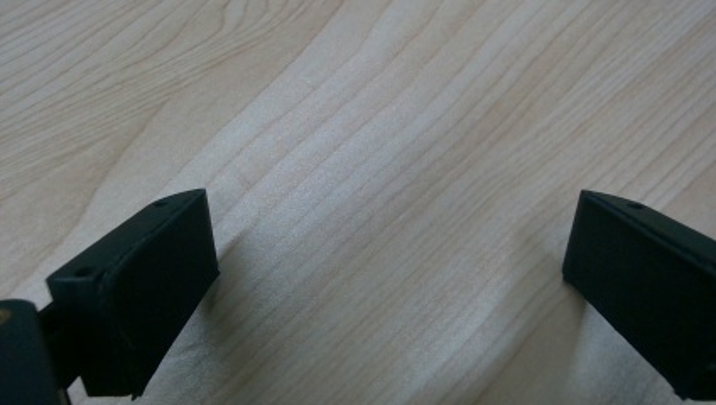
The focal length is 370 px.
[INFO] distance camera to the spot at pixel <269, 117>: 11.6 centimetres
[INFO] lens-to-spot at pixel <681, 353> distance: 6.1 centimetres
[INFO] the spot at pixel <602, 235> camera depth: 7.4 centimetres
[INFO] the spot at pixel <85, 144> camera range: 11.2 centimetres
